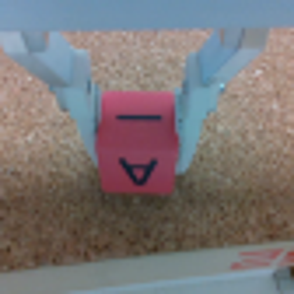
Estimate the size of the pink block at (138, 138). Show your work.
Real size ≈ 4.9 cm
Opposite edges: (138, 92), (138, 190)
Size in pixels = 190 - 92 = 98 px
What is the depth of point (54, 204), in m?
0.186
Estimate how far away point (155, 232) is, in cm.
18.0
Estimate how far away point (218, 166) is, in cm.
20.5
